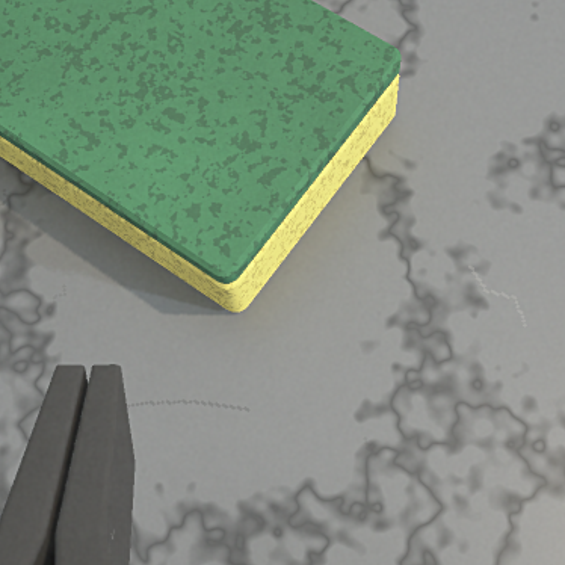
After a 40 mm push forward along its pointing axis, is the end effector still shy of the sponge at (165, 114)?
yep
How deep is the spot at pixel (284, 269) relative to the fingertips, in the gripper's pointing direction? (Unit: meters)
0.078
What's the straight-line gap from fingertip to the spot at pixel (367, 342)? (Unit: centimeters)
8.7
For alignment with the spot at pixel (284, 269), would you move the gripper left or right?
right
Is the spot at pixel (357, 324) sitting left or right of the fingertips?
right
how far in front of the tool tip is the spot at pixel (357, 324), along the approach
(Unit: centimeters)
6.5
